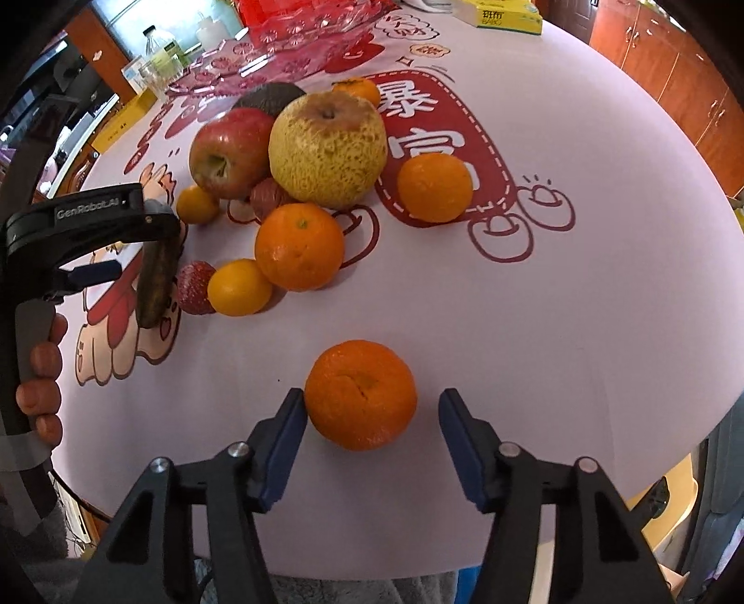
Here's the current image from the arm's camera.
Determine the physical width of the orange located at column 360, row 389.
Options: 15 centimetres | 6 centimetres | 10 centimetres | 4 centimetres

4 centimetres

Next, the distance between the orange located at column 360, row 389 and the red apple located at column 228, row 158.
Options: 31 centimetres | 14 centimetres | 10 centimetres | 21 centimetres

14 centimetres

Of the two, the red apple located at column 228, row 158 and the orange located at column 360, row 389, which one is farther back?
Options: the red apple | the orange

the red apple

